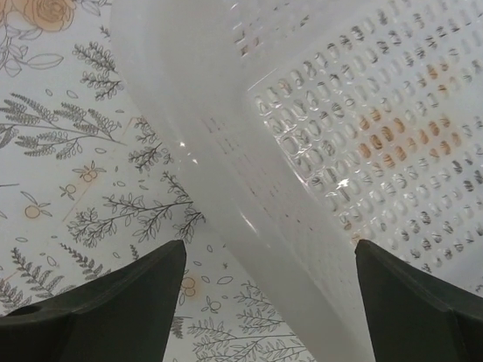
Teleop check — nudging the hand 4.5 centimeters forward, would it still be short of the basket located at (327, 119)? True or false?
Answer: true
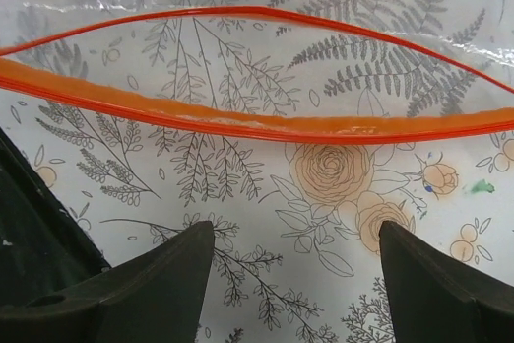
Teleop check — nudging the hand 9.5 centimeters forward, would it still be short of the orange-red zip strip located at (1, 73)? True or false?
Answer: false
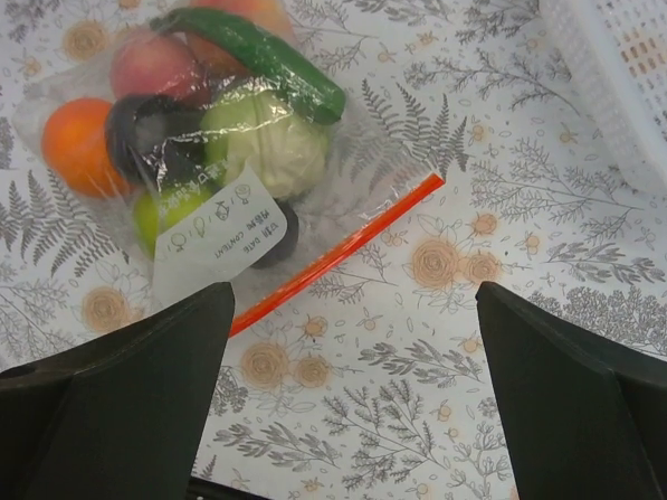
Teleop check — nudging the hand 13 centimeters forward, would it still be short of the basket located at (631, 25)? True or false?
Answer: true
